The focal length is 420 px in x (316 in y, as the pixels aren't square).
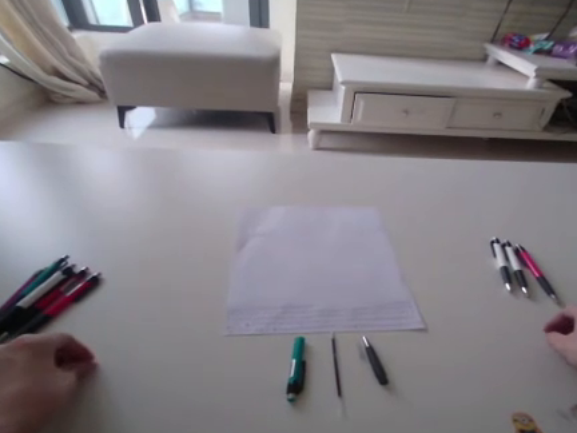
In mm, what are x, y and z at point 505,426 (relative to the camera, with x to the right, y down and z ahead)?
(188, 240, 331)

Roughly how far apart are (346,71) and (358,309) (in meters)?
1.525

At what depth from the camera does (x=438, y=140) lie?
6.201 ft

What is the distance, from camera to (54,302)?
46.4 centimetres

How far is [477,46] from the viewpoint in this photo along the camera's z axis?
195.0 centimetres

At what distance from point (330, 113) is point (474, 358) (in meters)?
1.560

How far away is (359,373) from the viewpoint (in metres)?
0.381

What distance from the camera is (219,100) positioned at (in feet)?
5.857

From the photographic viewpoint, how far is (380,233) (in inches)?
23.58

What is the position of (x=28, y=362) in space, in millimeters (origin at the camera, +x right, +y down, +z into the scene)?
(-185, 140, 315)

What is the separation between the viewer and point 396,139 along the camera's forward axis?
5.910 ft

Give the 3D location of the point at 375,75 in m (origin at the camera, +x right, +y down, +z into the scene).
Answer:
(0.347, -0.721, 1.668)

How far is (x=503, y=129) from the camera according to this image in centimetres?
169.5

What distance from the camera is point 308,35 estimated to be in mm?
1918
